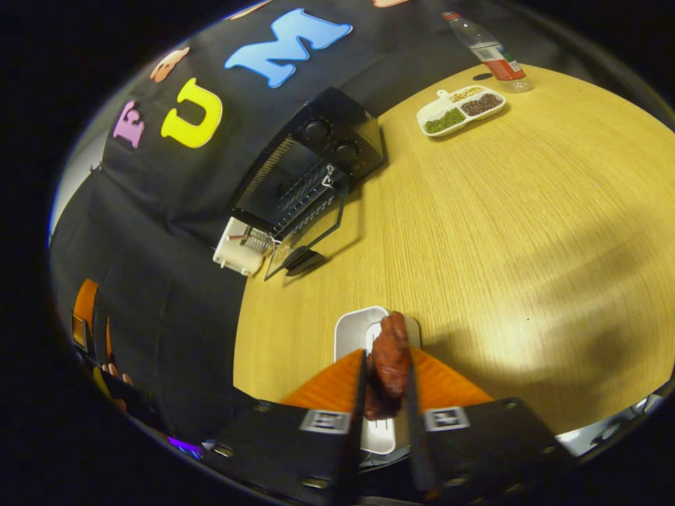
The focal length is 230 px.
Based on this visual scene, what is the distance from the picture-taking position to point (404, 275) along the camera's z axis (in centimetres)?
22.1

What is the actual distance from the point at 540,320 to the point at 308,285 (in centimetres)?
33.9

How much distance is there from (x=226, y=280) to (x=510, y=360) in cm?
141.8

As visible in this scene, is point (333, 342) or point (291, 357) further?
point (291, 357)

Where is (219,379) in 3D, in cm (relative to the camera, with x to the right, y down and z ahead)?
(-63.7, 69.1, 85.5)

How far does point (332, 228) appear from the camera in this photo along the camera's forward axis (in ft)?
0.978

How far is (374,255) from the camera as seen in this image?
27.6 centimetres

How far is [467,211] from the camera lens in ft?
0.617

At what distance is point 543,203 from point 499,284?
89mm

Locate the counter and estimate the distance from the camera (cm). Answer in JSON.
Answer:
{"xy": [528, 211], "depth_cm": 13.4}

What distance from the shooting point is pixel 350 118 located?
0.328m

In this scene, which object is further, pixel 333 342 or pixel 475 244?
pixel 333 342

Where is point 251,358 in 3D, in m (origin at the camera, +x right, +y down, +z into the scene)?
(-0.241, 0.305, 0.505)

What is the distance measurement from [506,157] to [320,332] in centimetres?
33.8

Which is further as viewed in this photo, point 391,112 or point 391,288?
point 391,112

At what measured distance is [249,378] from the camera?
48.2 centimetres

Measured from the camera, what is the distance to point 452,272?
176mm

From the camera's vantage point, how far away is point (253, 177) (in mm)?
385

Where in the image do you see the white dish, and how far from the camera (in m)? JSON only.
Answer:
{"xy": [352, 327], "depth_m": 0.214}

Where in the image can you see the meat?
(388, 358)
